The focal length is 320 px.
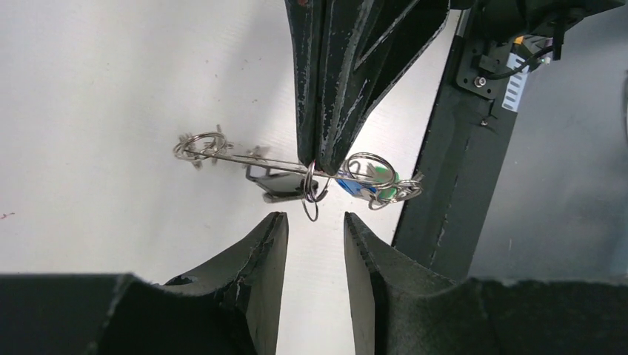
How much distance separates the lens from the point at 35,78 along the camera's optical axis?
0.297 m

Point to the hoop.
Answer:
(244, 159)

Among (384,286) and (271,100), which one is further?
(271,100)

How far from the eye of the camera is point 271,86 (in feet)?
1.162

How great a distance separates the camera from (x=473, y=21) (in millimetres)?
403

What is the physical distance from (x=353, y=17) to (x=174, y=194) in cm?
30.7

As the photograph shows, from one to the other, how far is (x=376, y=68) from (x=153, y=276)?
0.337m

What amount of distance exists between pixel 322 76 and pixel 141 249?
32.5cm

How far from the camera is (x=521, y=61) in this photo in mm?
437

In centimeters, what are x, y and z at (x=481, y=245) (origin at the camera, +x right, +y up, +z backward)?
(23.5, -9.3, -45.9)

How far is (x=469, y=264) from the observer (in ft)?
1.499

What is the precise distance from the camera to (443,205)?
43.2 centimetres

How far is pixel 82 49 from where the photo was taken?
30.4 cm

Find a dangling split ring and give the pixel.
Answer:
(312, 198)

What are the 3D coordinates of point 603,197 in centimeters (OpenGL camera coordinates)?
(46.3, -2.7, -51.4)

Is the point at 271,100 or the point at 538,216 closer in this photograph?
the point at 271,100

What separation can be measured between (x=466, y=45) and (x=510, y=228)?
26.9 centimetres

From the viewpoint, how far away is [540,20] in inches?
13.78

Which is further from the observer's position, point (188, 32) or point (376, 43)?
point (188, 32)
